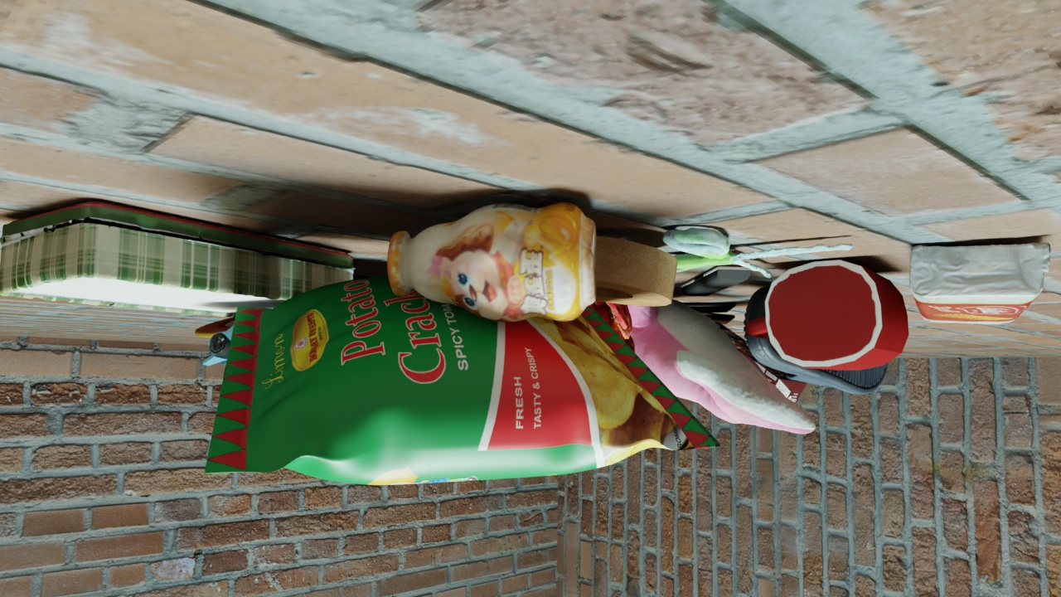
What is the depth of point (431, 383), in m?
0.407
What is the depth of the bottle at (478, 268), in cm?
40.4
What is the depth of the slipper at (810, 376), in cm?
78.8
